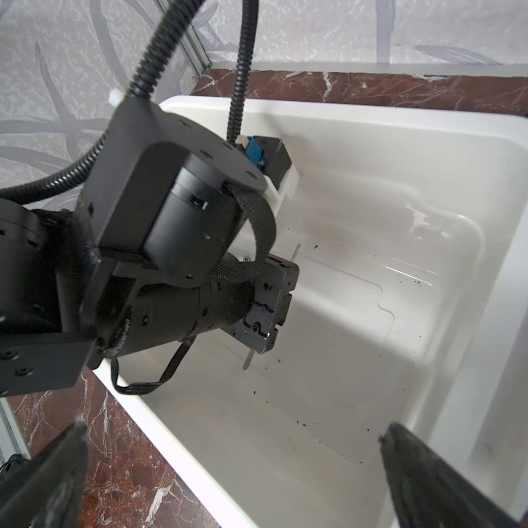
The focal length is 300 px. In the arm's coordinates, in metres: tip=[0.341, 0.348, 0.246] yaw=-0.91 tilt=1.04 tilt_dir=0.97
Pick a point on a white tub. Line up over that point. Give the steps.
White tub: at (423, 213)
Going straight down, the gripper lands at: (342, 435)
Error right in the picture ≈ 0.099 m
Error up in the picture ≈ 0.142 m
Picture right, in the arm's axes = (cos(yaw), sin(yaw)) = (cos(-0.91), sin(-0.91)) = (0.614, -0.790)
Picture up, in the arm's axes = (-sin(yaw), cos(yaw)) = (0.790, 0.614)
Move = error right × picture right + error up × picture up = 0.099 × (0.614, -0.790) + 0.142 × (0.790, 0.614) = (0.173, 0.009) m
Target = tip + move = (0.341, 0.348) + (0.173, 0.009) = (0.514, 0.357) m
Distance to move = √(0.173² + 0.009²) = 0.173 m
Lined up to begin with (within 0.02 m)? 0.173 ≥ 0.02, so no
